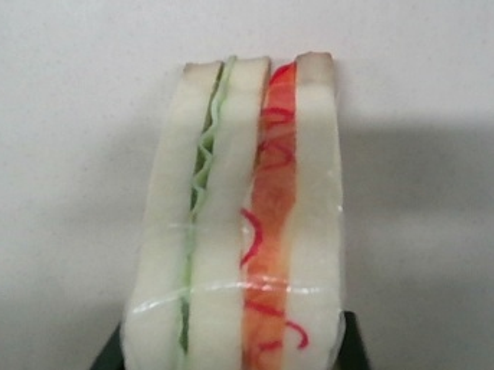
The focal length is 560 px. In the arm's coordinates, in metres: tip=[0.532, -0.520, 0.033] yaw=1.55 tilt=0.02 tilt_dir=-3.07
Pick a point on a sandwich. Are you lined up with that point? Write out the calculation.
Sandwich: at (247, 265)
Where the gripper would land: (243, 336)
Offset right in the image: about 0.004 m
Offset up in the image: about 0.035 m
Image right, in the arm's axes = (cos(yaw), sin(yaw)) = (cos(1.55), sin(1.55)) = (0.021, 1.000)
Image up, in the arm's axes = (-sin(yaw), cos(yaw)) = (-1.000, 0.021)
Move = offset right * image right + offset up * image up = 0.004 * (0.021, 1.000) + 0.035 * (-1.000, 0.021) = (-0.035, 0.005) m
New position = tip + move = (0.532, -0.520) + (-0.035, 0.005) = (0.497, -0.515) m
Length of the move = sqrt((-0.035)^2 + 0.005^2) = 0.035 m
Lined up (within 0.02 m)? 0.035 >= 0.02, so no
